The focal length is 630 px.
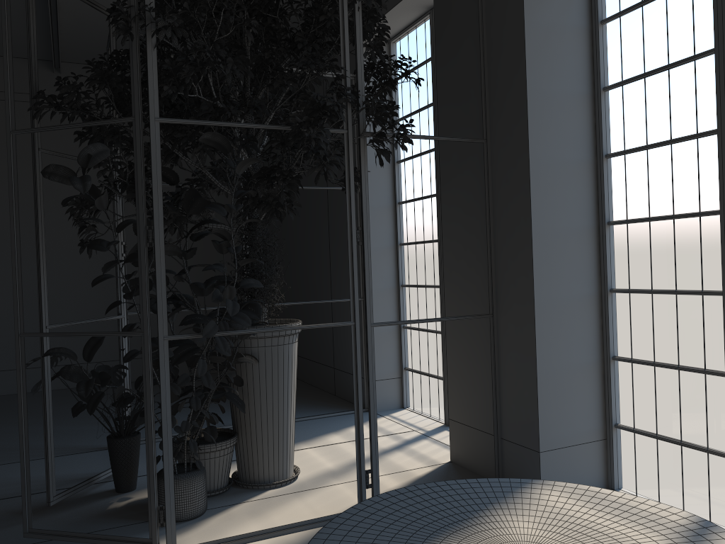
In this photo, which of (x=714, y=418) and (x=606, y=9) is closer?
(x=714, y=418)

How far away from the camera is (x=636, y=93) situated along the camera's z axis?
3710 millimetres

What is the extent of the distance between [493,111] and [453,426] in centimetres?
224

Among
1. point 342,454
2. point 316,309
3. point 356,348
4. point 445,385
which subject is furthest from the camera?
point 316,309

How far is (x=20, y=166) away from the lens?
8.10 meters

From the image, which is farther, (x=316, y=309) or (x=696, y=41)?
(x=316, y=309)

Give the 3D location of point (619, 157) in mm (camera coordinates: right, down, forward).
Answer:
(1575, -700, 3842)

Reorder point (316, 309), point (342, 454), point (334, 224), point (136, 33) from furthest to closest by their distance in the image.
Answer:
point (316, 309) > point (334, 224) > point (342, 454) > point (136, 33)

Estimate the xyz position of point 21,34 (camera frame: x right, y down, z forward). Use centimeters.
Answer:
(-398, -278, 734)

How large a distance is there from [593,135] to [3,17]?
348 centimetres

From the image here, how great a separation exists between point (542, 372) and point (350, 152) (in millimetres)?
1742

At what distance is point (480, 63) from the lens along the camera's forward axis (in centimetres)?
414

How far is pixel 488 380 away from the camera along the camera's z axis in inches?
165

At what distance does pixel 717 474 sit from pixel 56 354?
11.5ft

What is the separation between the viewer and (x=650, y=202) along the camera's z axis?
3653mm

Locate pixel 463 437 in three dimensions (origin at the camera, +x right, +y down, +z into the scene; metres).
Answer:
(0.72, 1.18, 4.49)

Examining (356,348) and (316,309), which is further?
(316,309)

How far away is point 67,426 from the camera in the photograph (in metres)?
6.21

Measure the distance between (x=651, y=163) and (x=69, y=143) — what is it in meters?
7.37

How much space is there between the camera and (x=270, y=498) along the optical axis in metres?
4.03

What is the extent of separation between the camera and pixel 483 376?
424 centimetres

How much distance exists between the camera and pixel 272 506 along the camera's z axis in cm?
390

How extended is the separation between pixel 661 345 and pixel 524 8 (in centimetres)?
213
